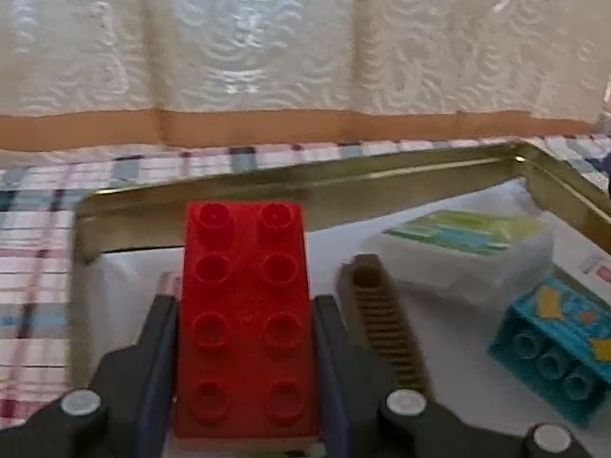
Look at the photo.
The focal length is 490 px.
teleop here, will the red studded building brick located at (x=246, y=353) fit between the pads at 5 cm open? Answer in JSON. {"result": true}
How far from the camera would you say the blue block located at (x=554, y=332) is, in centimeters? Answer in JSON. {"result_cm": 16.9}
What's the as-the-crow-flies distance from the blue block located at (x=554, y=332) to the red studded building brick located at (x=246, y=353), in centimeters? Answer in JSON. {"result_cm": 14.7}
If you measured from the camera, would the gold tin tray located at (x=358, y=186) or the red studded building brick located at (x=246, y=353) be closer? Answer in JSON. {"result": "red studded building brick"}
